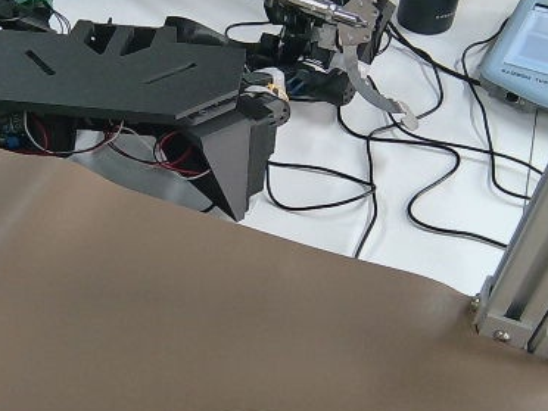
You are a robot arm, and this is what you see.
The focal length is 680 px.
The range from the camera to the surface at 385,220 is 66.0 cm.
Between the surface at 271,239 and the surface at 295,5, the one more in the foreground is the surface at 271,239.
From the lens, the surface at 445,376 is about 42.9 cm away.
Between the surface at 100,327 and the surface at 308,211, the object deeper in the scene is the surface at 308,211.
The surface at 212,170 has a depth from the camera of 56.1 cm.
